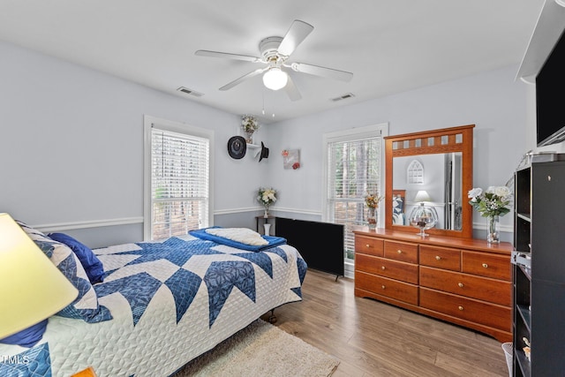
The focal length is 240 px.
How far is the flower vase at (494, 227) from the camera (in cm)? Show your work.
Opposite edges: (493, 215), (493, 243)
Actual size ≈ 27.6 cm
Size in pixels = 243 - 215 = 28 px
Distance from the camera = focal length · actual size / size in pixels = 240 · 27.6 / 28 = 236.6 cm
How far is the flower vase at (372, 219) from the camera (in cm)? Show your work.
Opposite edges: (372, 207), (372, 228)
Actual size ≈ 28.3 cm
Size in pixels = 228 - 207 = 21 px
Distance from the camera = focal length · actual size / size in pixels = 240 · 28.3 / 21 = 323.4 cm
